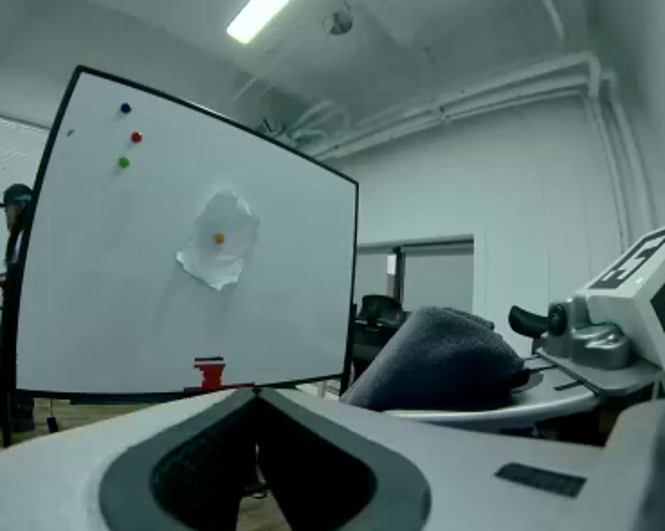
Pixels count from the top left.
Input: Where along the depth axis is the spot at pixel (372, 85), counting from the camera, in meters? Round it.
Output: ~3.0 metres
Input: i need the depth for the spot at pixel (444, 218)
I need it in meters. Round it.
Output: ~2.5 metres
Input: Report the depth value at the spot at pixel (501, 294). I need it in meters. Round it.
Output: ~2.1 metres
